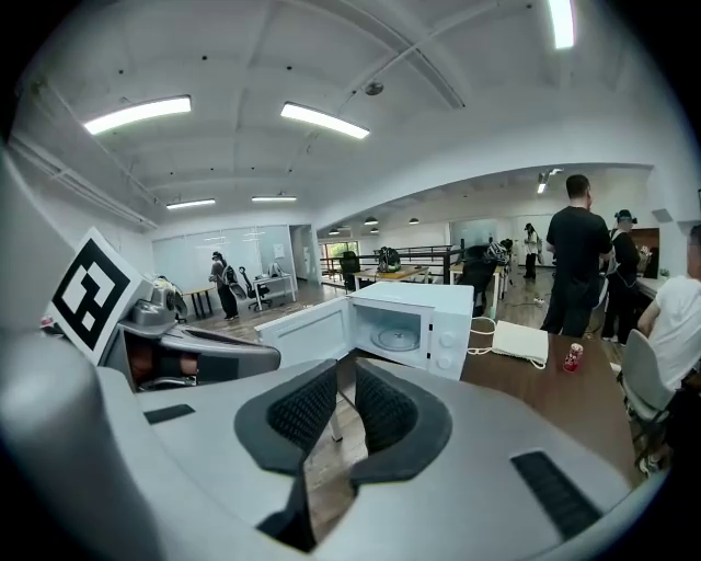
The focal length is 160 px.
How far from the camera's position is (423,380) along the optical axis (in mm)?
74

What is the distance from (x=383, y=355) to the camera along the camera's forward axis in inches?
23.30

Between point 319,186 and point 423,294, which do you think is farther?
point 319,186

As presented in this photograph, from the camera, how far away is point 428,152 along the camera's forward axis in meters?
2.248

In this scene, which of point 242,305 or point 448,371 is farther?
point 242,305

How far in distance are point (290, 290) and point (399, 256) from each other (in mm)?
3326

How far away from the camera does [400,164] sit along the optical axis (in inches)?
106.91

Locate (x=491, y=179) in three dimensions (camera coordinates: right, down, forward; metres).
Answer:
(2.186, -1.528, 1.844)

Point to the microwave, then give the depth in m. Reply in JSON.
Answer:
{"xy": [405, 323], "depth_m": 0.763}

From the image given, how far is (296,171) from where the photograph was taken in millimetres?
3878

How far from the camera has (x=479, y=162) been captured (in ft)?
5.677

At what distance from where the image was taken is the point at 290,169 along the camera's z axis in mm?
3714

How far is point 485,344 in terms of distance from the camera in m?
0.554

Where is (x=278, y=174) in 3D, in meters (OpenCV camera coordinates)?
(-1.893, -2.802, 3.846)

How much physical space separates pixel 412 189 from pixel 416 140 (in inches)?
35.47

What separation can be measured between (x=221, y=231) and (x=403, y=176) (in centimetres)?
492.4

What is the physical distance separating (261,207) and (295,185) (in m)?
1.267

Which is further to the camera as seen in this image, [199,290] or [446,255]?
[199,290]
